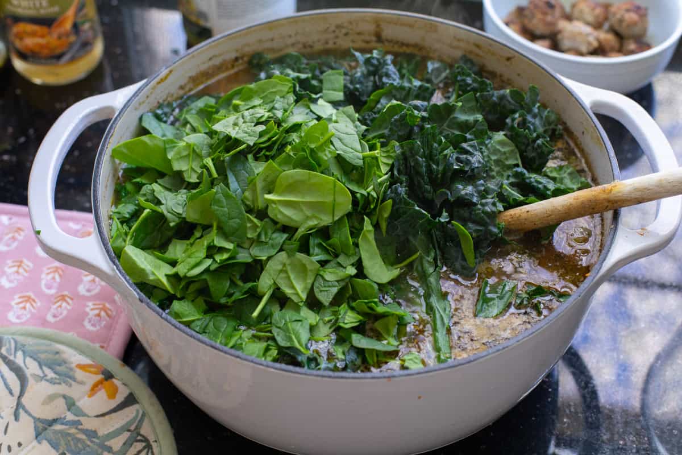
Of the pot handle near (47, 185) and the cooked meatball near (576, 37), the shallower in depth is the pot handle.
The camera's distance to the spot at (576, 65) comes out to 0.767 metres.
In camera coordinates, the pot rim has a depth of 0.504 metres.
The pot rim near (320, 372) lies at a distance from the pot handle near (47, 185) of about 0.195 metres.
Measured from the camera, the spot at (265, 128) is 0.621 metres away.
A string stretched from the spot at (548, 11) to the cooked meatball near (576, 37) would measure 0.035 metres.
